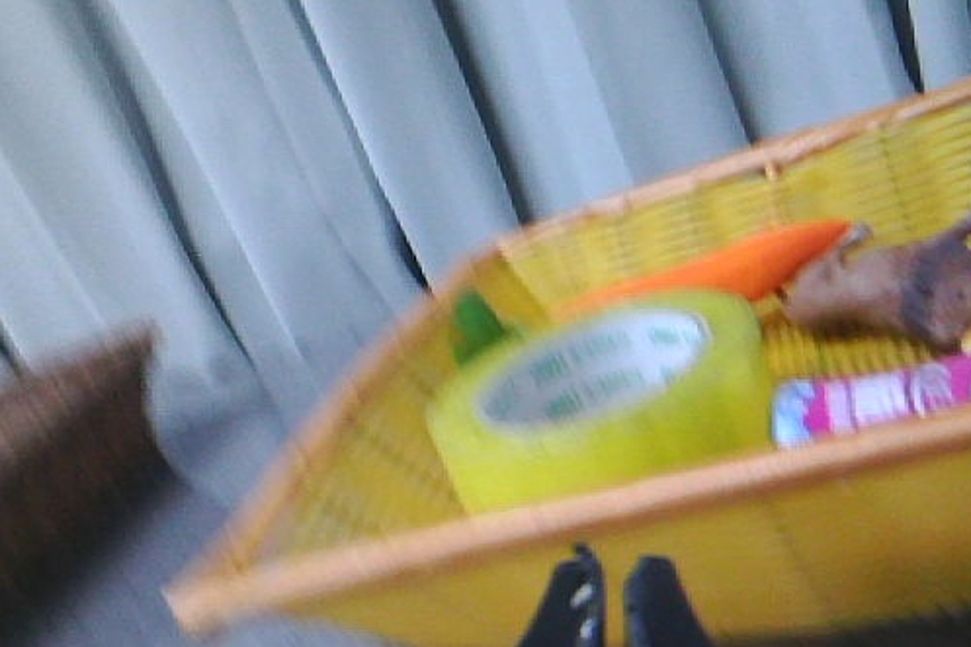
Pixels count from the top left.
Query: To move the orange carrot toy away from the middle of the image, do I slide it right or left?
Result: right
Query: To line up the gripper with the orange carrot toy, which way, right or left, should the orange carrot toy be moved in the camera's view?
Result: left
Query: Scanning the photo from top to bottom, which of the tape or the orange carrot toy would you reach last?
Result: the tape
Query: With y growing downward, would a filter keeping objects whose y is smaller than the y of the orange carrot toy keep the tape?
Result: no
